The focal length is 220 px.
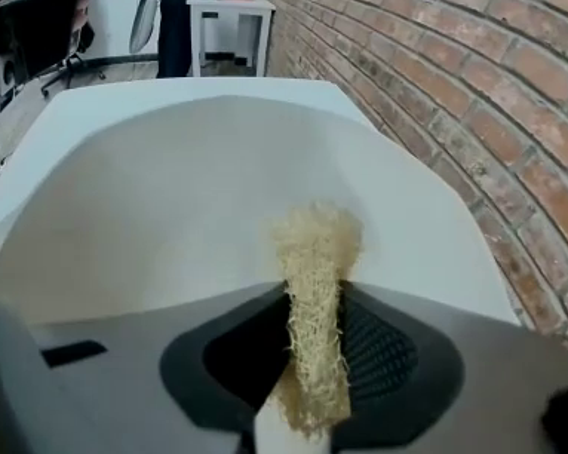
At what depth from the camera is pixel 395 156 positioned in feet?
0.603

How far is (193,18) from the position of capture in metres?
1.070

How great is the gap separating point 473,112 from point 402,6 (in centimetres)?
30.9

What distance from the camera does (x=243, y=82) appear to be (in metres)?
0.389

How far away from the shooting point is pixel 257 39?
1.762m

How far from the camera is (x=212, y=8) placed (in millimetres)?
1031

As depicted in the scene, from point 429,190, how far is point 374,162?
0.186 ft

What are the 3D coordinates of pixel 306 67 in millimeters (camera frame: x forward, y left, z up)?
(834, -85, 708)

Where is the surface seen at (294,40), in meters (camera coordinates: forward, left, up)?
(0.902, -0.027, 0.949)

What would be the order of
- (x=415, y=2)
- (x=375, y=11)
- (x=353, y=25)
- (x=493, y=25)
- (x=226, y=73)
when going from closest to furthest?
1. (x=493, y=25)
2. (x=415, y=2)
3. (x=375, y=11)
4. (x=353, y=25)
5. (x=226, y=73)

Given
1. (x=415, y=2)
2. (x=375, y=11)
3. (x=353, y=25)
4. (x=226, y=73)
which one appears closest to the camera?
(x=415, y=2)

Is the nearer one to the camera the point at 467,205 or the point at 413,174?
the point at 413,174

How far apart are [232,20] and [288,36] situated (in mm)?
1432

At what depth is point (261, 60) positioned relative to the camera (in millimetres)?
1474

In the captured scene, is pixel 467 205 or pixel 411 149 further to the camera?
pixel 411 149

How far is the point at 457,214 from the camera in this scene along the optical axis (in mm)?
150

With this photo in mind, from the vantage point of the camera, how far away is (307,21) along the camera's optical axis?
72.5 cm

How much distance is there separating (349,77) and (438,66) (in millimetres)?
332

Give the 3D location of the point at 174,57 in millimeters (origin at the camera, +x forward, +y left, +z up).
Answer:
(1427, 958, 1316)

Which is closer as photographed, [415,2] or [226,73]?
[415,2]

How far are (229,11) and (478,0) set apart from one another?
5.225ft

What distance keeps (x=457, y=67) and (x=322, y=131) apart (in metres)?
0.320

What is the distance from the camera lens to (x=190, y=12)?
1.140 meters
